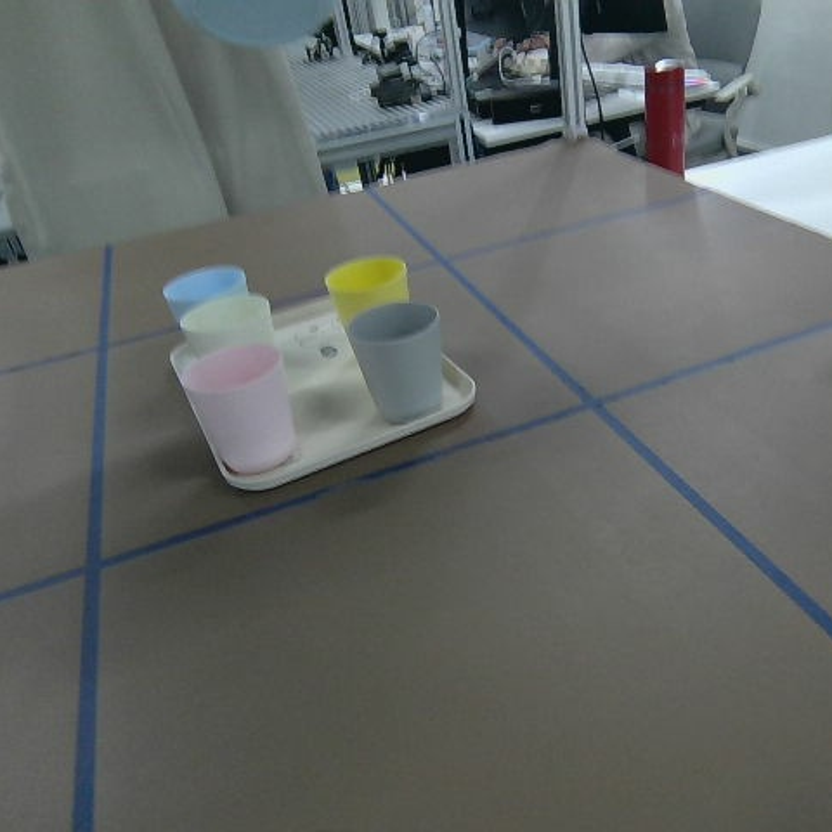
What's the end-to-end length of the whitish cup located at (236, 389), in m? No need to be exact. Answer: That's around 0.11 meters.
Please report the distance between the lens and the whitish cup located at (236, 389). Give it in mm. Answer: Close to 595 millimeters.
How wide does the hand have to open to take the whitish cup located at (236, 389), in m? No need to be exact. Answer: Approximately 0.07 meters.
